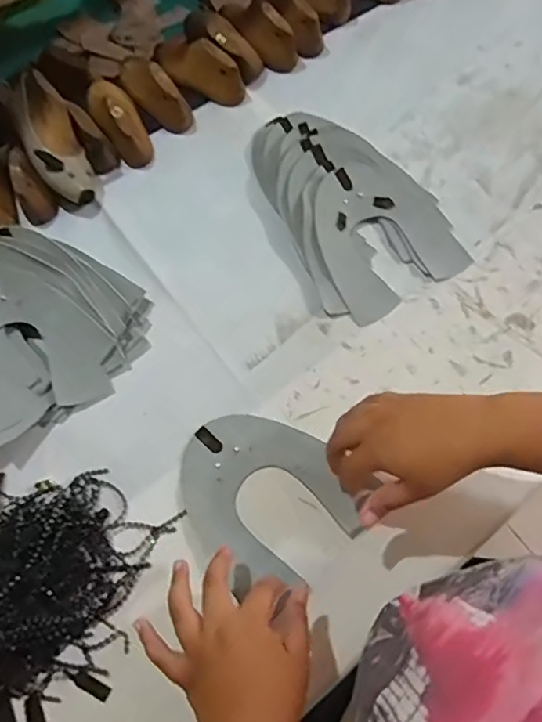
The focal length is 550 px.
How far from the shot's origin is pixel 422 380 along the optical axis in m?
0.53

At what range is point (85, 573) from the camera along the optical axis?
18.37 inches

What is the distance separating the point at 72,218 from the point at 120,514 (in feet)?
1.14

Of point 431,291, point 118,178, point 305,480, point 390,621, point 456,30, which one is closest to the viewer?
point 390,621

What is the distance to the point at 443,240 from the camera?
591 mm

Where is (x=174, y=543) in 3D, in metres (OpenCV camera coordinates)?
(-0.084, 0.159, 0.480)

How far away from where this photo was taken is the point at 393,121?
0.67m

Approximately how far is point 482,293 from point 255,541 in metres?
0.34

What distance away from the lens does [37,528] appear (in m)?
0.47

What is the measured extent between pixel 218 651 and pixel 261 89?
64.0 centimetres

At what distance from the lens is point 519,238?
0.59 m

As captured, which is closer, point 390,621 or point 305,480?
point 390,621

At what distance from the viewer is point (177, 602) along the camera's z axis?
1.269ft

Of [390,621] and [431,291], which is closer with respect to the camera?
[390,621]

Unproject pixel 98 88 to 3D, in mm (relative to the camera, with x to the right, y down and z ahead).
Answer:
(-213, -335, 681)

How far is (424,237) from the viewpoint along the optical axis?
1.942 ft

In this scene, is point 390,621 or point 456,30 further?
point 456,30

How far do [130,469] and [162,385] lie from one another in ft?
0.28

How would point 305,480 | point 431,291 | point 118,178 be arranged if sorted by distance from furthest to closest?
point 118,178 → point 431,291 → point 305,480

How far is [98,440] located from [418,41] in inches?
25.58

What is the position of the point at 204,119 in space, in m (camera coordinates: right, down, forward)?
(-0.084, -0.302, 0.691)

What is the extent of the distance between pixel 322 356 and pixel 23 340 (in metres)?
0.30

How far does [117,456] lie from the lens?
52.1 cm
